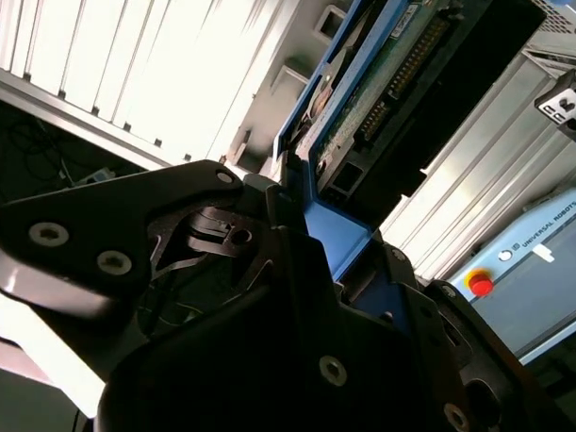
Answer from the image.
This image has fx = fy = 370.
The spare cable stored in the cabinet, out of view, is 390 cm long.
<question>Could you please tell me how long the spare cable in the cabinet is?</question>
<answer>The spare cable is 390 cm long.</answer>
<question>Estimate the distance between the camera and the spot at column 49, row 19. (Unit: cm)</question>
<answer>39.6</answer>
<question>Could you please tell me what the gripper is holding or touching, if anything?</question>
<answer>A blue part.</answer>
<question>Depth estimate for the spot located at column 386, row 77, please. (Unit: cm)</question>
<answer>11.8</answer>
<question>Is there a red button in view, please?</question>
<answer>Yes, there is.</answer>
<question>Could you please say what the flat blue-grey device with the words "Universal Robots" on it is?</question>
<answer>It is a Universal Robots control pendant.</answer>
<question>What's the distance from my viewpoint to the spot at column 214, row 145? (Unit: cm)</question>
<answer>46.5</answer>
